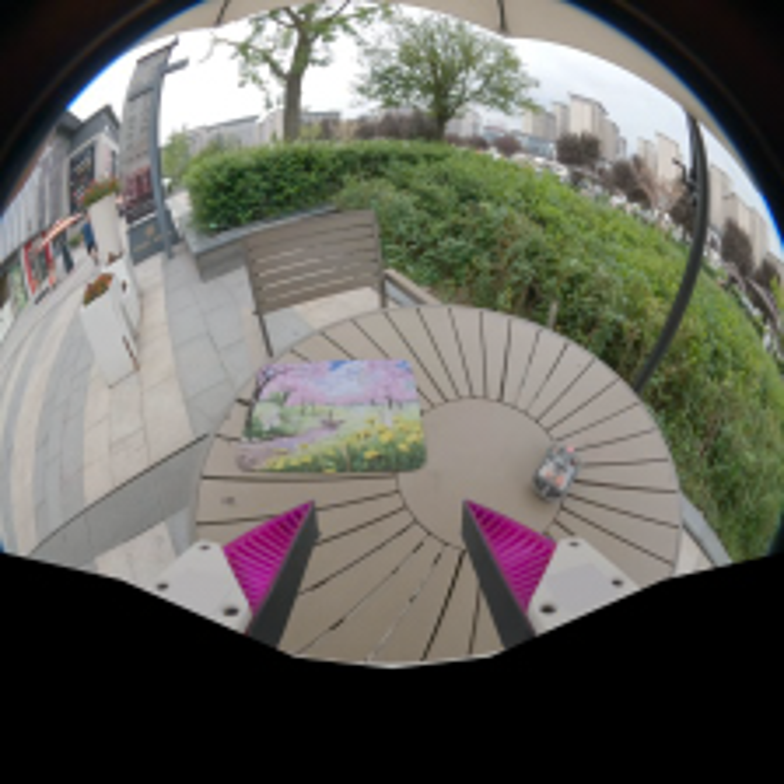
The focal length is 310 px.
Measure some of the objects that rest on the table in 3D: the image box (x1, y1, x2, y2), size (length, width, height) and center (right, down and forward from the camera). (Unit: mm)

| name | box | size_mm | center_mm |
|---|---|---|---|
| small transparent jar | [532, 444, 581, 500] | [90, 60, 29] | [234, 116, 385] |

